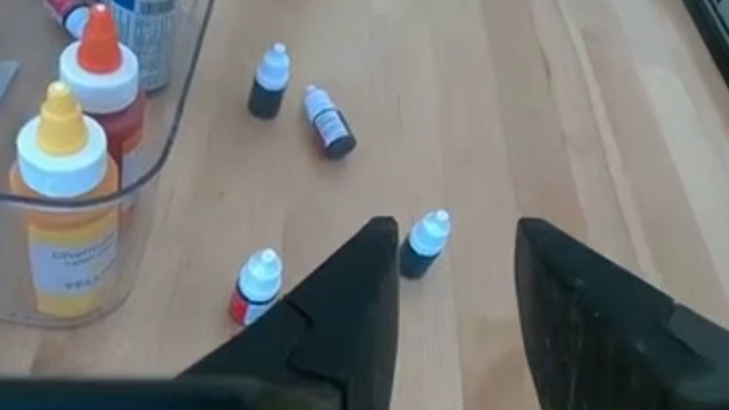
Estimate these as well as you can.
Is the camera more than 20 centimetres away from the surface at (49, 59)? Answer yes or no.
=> Yes.
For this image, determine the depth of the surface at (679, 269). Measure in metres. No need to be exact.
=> 0.41 metres.
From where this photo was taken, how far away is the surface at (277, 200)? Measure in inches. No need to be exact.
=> 14 inches.
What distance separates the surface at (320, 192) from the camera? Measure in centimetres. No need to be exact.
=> 36 centimetres.
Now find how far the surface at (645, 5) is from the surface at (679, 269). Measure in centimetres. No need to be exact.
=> 32 centimetres.
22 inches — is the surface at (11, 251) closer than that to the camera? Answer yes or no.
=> Yes.
